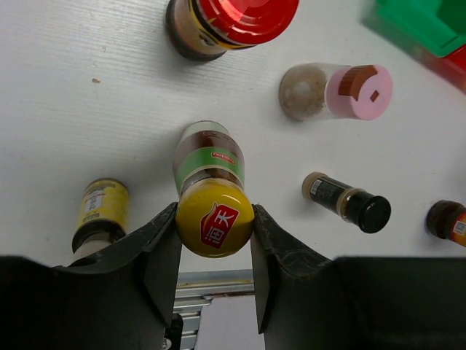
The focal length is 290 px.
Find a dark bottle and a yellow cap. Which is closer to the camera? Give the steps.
Dark bottle: at (445, 220), depth ≈ 45.0 cm
Yellow cap: at (215, 213), depth ≈ 12.6 cm
Compare the depths: 12.6 < 45.0
Closer: yellow cap
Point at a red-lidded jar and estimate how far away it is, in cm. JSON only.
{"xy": [204, 28], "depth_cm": 17.6}
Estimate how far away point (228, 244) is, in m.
0.131
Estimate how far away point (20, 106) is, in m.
0.249
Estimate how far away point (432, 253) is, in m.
0.512
